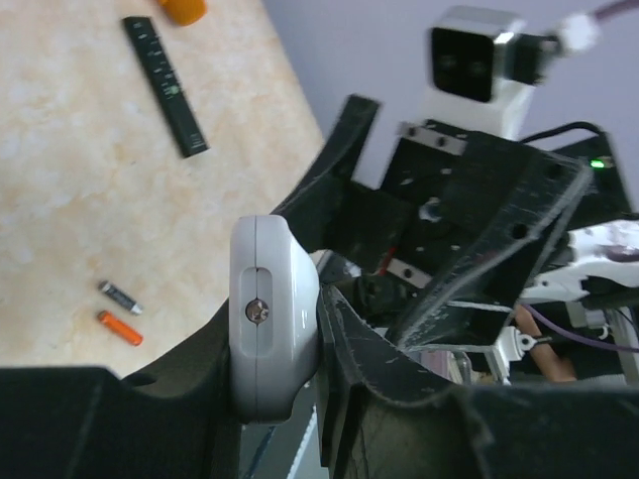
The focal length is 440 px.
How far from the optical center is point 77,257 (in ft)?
1.11

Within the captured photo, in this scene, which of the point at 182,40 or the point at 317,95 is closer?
the point at 182,40

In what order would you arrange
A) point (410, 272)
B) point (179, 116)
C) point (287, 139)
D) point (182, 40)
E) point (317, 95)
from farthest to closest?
point (317, 95) → point (287, 139) → point (182, 40) → point (179, 116) → point (410, 272)

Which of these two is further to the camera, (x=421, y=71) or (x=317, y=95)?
(x=317, y=95)

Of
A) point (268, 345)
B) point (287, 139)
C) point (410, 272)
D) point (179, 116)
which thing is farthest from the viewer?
point (287, 139)

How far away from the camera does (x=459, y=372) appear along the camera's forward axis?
1022mm

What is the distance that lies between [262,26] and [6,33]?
0.43m

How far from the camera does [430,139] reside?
0.26 m

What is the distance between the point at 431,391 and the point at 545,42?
21.3 centimetres

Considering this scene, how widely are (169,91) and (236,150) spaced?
0.12 m

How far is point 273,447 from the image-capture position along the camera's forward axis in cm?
48.6

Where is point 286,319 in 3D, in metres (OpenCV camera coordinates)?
(-0.007, 0.018, 0.096)

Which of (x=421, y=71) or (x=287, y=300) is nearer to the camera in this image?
(x=287, y=300)

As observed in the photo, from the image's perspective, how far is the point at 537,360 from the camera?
1.57m

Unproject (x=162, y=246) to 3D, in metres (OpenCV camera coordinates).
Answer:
(-0.154, 0.007, 0.417)

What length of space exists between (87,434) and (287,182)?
0.63 m

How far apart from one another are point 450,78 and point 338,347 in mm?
204

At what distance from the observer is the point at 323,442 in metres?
0.12

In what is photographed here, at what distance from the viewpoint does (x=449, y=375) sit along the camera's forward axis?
92.5 centimetres

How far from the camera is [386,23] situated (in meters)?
0.71

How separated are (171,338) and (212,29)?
405mm

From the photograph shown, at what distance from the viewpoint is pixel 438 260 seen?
0.26m

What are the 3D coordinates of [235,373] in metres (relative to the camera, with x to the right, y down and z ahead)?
(-0.018, 0.029, 0.094)
